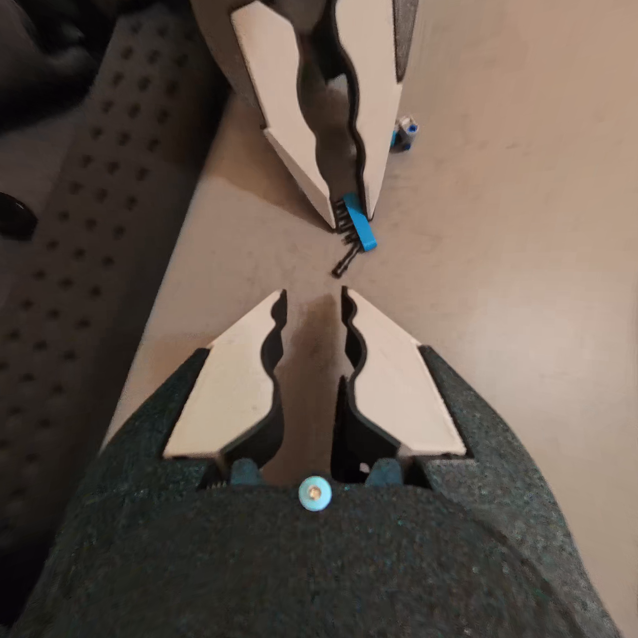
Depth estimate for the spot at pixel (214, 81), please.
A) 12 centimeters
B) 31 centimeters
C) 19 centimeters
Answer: C
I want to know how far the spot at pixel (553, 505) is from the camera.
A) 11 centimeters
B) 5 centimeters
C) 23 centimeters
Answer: B
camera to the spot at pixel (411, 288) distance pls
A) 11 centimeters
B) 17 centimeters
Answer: B
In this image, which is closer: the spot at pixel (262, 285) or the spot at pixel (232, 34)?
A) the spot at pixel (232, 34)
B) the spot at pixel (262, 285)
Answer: A
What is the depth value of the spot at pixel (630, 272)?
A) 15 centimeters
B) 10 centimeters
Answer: A
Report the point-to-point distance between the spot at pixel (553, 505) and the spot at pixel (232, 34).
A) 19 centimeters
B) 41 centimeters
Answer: A
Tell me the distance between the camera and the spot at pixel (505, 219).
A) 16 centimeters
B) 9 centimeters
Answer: A
